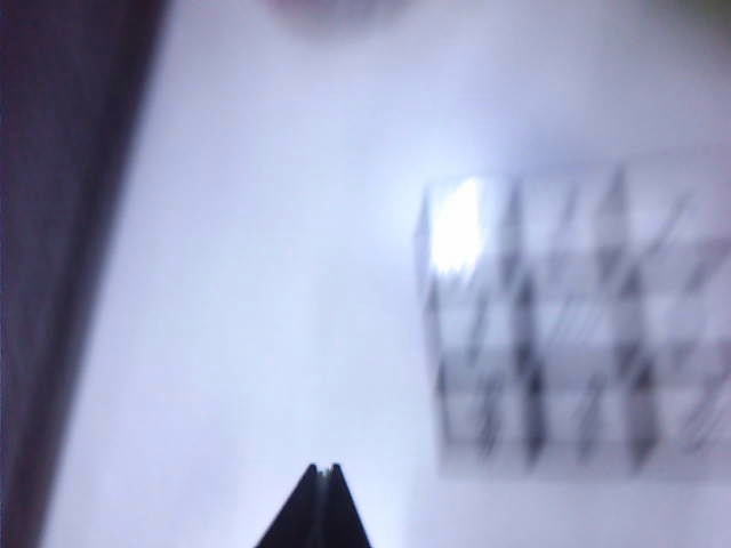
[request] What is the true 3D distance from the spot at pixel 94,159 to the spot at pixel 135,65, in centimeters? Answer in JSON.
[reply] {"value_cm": 4.2}
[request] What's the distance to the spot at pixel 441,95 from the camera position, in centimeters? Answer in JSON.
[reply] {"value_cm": 18.0}
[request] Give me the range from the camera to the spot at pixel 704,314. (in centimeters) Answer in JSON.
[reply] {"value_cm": 15.0}
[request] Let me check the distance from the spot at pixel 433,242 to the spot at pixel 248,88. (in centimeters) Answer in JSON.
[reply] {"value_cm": 9.6}
